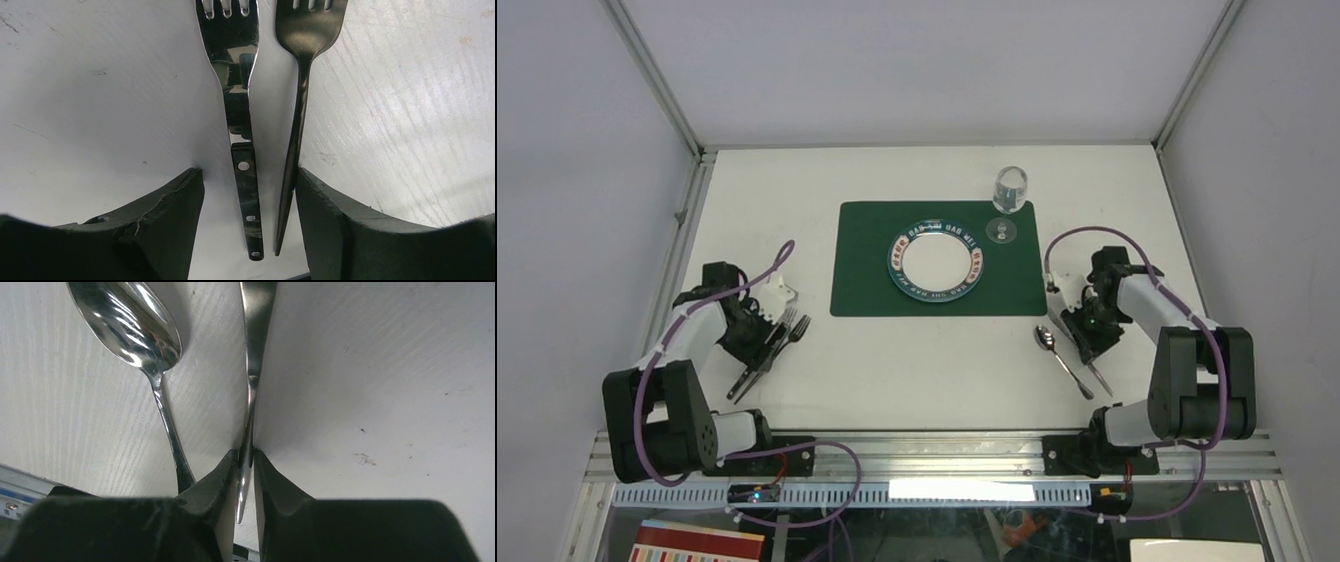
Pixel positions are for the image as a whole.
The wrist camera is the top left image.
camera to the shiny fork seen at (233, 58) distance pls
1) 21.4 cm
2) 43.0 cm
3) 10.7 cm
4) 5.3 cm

3

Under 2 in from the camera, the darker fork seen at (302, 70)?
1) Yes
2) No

2

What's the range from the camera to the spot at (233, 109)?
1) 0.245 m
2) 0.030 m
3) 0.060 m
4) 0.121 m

4

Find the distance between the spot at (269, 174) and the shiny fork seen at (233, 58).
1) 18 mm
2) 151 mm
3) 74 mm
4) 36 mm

3

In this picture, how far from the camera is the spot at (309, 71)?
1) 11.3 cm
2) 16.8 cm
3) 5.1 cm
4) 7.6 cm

1

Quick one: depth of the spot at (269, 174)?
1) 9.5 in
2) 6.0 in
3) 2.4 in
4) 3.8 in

2

